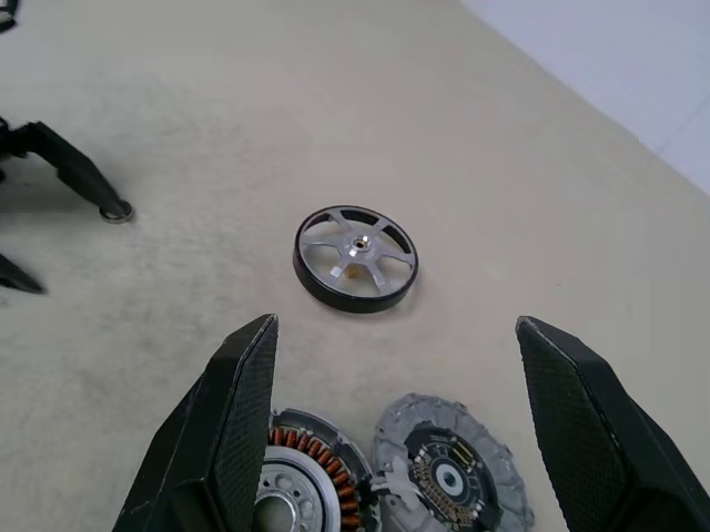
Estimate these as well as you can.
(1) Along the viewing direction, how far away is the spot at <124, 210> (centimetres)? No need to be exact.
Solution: 28 cm.
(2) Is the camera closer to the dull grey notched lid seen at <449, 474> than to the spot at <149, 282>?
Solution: Yes.
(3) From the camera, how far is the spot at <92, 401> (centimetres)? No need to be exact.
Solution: 21 cm.
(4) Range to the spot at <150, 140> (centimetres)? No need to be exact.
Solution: 34 cm.
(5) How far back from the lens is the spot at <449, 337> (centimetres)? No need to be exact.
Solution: 28 cm.
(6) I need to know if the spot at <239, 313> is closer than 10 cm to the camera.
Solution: No.
